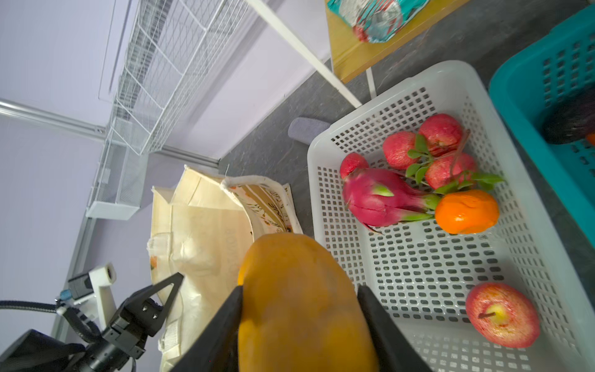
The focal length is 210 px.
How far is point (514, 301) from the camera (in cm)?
21.8
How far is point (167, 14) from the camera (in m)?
0.46
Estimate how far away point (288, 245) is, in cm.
9.3
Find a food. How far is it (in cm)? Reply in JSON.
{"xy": [304, 329], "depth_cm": 6.7}
